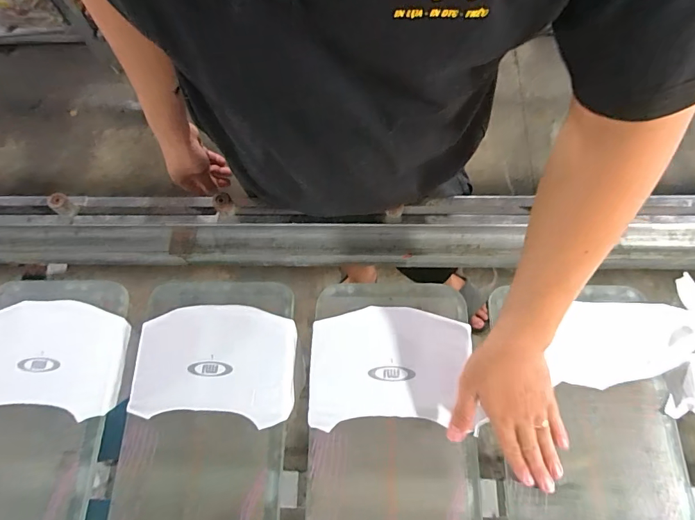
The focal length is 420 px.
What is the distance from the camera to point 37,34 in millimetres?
1586

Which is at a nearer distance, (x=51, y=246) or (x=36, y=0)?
(x=51, y=246)

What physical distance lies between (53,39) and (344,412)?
1.921 metres

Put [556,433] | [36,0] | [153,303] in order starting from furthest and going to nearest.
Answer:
[36,0] → [153,303] → [556,433]

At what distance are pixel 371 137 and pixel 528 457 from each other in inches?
15.22

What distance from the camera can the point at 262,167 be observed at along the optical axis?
39.9 centimetres

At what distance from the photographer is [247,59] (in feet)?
0.882

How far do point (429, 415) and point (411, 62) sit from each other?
15.62 inches

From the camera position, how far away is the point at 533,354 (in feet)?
1.367

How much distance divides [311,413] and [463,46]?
42.8cm

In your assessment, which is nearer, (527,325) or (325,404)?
(527,325)

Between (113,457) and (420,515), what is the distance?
376 millimetres

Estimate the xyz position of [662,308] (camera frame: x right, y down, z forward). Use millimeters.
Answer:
(395, 61, 523)

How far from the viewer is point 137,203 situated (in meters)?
0.603

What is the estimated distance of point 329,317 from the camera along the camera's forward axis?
55.0cm

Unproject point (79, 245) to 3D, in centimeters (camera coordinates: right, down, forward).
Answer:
(-39.8, -2.1, 62.1)

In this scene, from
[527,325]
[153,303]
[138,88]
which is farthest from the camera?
[153,303]

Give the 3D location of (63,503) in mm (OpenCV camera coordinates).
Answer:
(-330, 284, 486)

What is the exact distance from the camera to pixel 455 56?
10.17 inches

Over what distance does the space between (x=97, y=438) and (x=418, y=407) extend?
398mm

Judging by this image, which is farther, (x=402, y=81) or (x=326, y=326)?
(x=326, y=326)

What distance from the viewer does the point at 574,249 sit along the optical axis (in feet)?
1.173

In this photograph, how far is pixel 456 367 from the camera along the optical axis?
1.694ft
